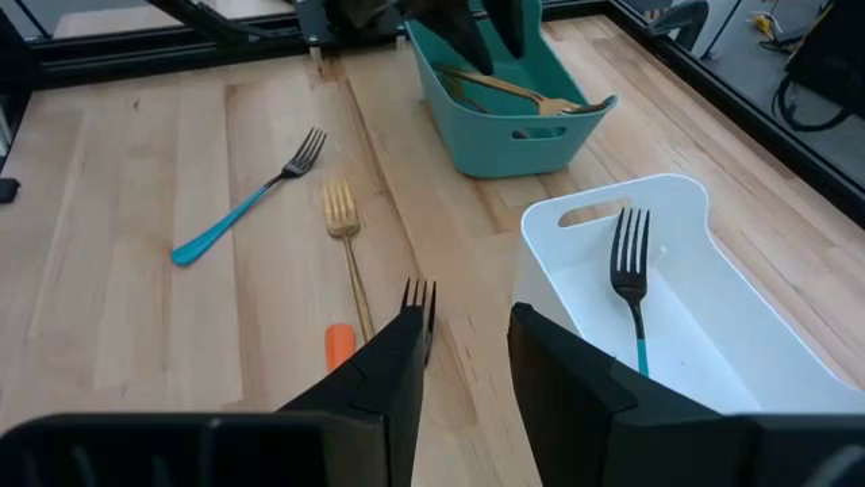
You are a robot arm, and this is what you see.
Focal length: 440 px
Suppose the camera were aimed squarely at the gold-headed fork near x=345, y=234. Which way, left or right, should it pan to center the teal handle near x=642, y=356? right
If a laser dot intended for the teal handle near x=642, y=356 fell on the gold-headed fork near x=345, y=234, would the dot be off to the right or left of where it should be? left
